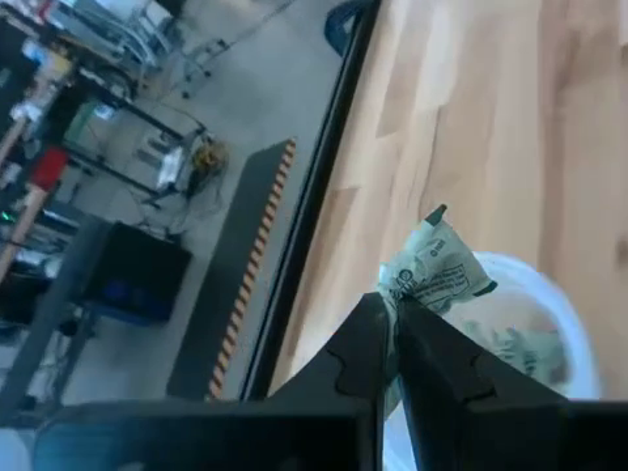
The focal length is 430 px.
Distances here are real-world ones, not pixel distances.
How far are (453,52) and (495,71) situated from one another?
63mm

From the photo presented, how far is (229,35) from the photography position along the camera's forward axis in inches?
163.18

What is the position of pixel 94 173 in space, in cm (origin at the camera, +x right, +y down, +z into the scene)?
(-181.6, -51.7, 369.6)

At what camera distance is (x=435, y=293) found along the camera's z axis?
10.6cm

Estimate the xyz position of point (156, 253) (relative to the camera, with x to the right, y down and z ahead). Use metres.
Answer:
(-0.952, 0.109, 2.669)

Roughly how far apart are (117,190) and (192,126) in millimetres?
910

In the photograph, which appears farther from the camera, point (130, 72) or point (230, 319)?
point (130, 72)

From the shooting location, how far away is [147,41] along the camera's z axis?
4043mm

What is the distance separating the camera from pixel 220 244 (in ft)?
8.26

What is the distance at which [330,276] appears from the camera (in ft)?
1.28

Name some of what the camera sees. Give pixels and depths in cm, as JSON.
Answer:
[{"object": "single sachet", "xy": [435, 267], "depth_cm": 10.7}]

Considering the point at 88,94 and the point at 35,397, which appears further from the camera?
the point at 88,94

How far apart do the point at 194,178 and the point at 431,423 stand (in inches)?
130.26

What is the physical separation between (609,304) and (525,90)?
0.593ft

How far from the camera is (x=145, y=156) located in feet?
11.95

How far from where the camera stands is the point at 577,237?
242mm

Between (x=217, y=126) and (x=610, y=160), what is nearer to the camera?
(x=610, y=160)

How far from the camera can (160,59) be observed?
162.05 inches
